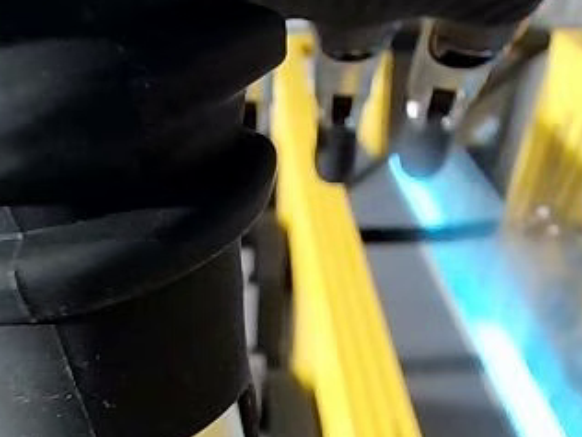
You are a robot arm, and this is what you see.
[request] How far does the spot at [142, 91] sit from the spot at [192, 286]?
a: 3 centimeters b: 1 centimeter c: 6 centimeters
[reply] a
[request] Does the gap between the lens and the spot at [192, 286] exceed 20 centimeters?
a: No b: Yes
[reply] a
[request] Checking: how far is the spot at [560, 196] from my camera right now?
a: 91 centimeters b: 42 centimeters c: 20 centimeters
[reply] a
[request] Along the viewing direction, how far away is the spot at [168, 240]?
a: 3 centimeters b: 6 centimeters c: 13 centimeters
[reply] b
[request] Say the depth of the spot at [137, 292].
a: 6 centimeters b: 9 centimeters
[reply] a
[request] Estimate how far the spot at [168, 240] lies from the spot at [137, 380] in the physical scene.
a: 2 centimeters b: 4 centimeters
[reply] a
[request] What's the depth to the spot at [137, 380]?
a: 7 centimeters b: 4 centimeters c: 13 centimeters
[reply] a
